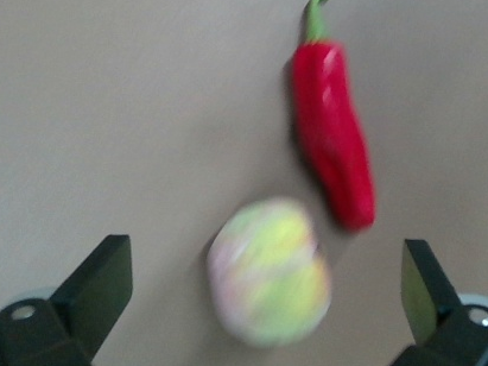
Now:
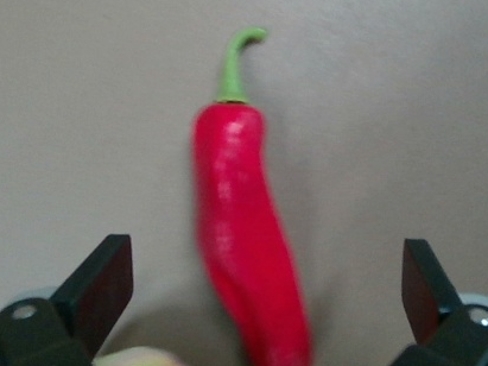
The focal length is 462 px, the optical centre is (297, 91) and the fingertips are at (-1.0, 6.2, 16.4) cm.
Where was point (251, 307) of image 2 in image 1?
[342, 175]
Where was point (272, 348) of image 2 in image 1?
[358, 202]
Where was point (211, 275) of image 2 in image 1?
[312, 156]
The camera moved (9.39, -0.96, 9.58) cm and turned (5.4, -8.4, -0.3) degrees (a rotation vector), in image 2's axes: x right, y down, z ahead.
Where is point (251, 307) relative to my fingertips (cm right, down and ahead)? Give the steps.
Same point in image 1: (342, 175)
Lens distortion: small
Corrected for the turn = (342, 175) rotated by (-5.4, 8.4, 0.3) degrees = (413, 224)
Disparity in x = 413 - 251 = 162 px
Pixels from centre = 413 - 297 = 116 px
Depth = (focal length · move right - pixels from centre · move ahead) / disparity = (462 · 9.39 - 116 · 9.58) / 162 = (4338.18 - 1111.28) / 162 = 3226.9 / 162 = 19.9 cm
Right of the camera = (x - centre x) · depth / focal length = (251 - 297) · 19.9 / 462 = -2.0 cm
Down from the camera = (y - centre y) · depth / focal length = (307 - 91) · 19.9 / 462 = 9.3 cm
From the fingertips = (right, down, depth) - fingertips = (-2.0, 9.3, 19.9) - (-1.0, 6.2, 16.4) = (-1.0, 3.1, 3.5) cm
Between the fingers? no
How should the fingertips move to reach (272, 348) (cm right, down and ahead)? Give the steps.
Same point in image 1: (358, 202)
Lens distortion: small
Corrected for the turn = (358, 202) rotated by (-5.4, 8.4, 0.3) degrees = (431, 254)
Disparity in x = 431 - 272 = 159 px
Pixels from centre = 431 - 297 = 134 px
Depth = (focal length · move right - pixels from centre · move ahead) / disparity = (462 · 9.39 - 134 · 9.58) / 159 = (4338.18 - 1283.72) / 159 = 3054.46 / 159 = 19.2 cm
Right of the camera = (x - centre x) · depth / focal length = (272 - 297) · 19.2 / 462 = -1.0 cm
Down from the camera = (y - centre y) · depth / focal length = (348 - 91) · 19.2 / 462 = 10.7 cm
From the fingertips = (right, down, depth) - fingertips = (-1.0, 10.7, 19.2) - (-1.0, 6.2, 16.4) = (0.0, 4.5, 2.8) cm
Between the fingers? no
